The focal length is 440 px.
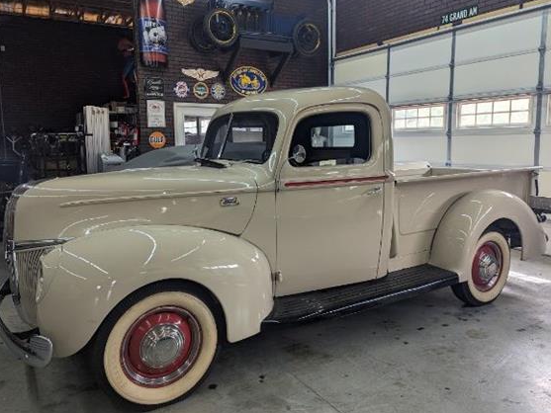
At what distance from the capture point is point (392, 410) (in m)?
2.27

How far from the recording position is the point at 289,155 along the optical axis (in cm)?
269

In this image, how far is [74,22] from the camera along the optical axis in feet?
37.2

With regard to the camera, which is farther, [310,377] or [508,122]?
[508,122]

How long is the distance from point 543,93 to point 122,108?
766cm

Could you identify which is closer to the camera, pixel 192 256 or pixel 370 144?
pixel 192 256

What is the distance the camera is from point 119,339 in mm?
2134

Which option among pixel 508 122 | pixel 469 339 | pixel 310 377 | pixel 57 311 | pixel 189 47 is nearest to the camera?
pixel 57 311

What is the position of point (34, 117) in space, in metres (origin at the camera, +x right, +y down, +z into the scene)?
(-6.19, -2.30, 11.13)

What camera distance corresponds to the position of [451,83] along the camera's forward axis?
6.31 m

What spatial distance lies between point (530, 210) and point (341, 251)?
1895 millimetres

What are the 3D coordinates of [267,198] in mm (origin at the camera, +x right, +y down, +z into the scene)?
(-48, -51, 2626)

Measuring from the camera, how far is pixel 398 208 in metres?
3.20

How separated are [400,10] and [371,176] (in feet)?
17.0

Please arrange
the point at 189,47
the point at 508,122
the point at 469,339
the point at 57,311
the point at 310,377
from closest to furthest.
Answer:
the point at 57,311
the point at 310,377
the point at 469,339
the point at 508,122
the point at 189,47

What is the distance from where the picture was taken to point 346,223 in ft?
9.52

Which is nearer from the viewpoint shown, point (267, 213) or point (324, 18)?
point (267, 213)

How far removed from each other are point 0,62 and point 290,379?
11568mm

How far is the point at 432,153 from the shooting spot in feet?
22.2

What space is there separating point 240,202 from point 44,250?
107 cm

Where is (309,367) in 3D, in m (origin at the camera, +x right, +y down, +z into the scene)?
(0.20, 0.98, 2.71)

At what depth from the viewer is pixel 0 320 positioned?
7.73 ft

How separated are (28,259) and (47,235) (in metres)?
0.16
